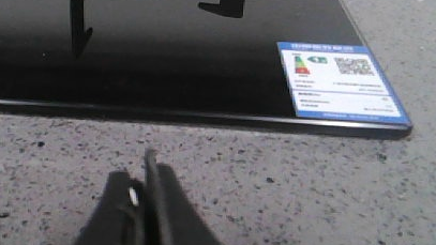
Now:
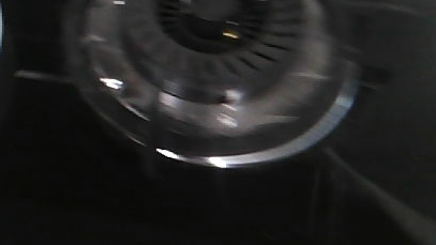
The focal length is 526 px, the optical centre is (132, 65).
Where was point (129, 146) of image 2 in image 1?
out of view
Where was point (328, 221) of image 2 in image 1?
on the gripper
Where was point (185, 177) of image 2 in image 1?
out of view
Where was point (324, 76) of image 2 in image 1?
out of view
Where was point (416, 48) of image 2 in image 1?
out of view
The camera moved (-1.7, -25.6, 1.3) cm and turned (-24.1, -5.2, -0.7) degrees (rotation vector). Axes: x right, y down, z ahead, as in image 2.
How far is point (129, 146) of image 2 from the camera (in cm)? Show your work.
Match in image 1: out of view, so can't triangulate
Depth by eye ≈ 29.9 cm
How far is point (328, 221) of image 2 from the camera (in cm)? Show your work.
Match in image 1: it moves with the camera, so can't triangulate
Depth by eye ≈ 10.8 cm
